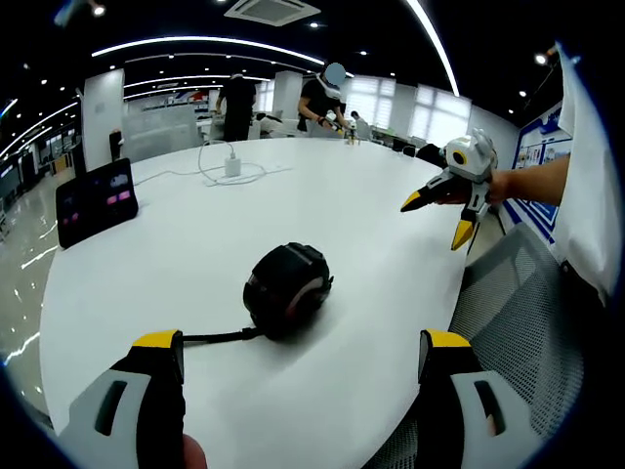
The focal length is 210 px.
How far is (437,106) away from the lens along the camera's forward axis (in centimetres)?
374.6

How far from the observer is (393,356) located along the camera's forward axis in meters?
0.19

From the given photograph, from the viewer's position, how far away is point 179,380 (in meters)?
0.06

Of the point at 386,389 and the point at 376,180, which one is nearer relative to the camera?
the point at 386,389

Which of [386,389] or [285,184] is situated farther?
[285,184]

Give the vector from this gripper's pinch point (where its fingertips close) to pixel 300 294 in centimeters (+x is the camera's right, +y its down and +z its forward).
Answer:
(-0.9, -1.1, 5.4)

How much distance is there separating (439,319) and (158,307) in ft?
1.20

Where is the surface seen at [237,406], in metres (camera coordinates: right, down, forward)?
(-0.060, 0.146, 0.127)

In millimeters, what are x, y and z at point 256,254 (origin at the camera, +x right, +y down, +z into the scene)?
(-75, 24, 300)

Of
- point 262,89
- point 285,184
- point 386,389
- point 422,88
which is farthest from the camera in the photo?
point 262,89

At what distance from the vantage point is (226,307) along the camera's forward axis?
217 millimetres

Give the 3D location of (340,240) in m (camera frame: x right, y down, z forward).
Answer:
(0.057, 0.005, 0.353)

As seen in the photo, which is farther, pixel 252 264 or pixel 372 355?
pixel 252 264

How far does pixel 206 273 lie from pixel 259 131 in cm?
323.8

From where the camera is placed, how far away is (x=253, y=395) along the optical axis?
0.14 metres

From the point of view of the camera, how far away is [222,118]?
2.46 m

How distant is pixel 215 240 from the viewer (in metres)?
0.31

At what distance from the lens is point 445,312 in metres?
0.24

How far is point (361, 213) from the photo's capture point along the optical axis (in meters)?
0.45

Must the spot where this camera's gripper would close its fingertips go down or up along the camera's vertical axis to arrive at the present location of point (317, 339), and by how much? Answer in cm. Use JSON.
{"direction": "down", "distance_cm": 4.8}

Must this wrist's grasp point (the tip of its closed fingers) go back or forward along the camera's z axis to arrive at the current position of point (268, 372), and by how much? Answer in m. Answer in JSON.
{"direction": "forward", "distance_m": 0.046}

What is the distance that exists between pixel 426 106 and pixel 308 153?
17.606 feet

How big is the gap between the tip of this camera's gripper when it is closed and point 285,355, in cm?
9.0

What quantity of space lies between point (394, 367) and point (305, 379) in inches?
3.74

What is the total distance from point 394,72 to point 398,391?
649.5cm

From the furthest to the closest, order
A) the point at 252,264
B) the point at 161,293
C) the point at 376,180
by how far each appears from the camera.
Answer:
the point at 376,180
the point at 252,264
the point at 161,293

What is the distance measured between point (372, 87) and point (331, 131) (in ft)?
16.90
